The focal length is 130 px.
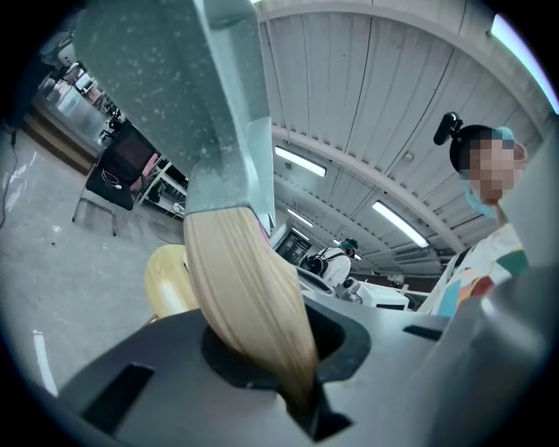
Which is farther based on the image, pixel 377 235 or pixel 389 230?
pixel 377 235

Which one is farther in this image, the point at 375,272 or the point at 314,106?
the point at 375,272

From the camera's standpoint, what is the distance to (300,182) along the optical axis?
153.71 inches

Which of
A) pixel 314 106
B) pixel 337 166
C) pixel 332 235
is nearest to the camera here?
pixel 314 106

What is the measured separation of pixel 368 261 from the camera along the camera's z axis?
14.420 feet

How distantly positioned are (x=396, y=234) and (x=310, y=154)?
106.32 inches

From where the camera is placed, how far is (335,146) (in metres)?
2.005

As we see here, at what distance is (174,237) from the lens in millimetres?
1855

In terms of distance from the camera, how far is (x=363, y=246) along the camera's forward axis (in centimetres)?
409.9

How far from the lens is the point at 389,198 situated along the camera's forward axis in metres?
2.006

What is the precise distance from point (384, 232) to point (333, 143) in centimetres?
247.2

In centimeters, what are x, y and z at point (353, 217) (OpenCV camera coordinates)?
(200.6, -21.9, 338.2)

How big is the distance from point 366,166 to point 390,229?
1.726m

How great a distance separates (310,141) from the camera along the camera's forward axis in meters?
2.186

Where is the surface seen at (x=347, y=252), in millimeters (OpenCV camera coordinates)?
(807, 330, 1490)

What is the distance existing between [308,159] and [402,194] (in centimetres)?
170.5

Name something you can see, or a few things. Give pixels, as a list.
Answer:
- pan (174, 95)
- handle (248, 297)

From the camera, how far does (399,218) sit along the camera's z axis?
167.9 centimetres
